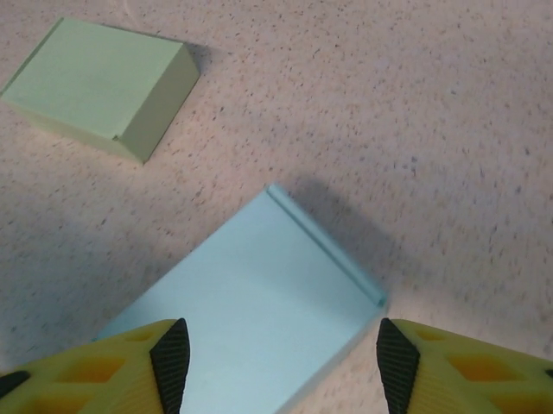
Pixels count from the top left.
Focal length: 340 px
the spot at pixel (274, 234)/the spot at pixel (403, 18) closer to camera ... the spot at pixel (274, 234)
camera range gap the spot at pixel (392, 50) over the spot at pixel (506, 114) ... 0.041 m
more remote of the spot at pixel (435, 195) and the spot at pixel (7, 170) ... the spot at pixel (7, 170)
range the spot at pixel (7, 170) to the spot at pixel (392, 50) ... 0.379 m
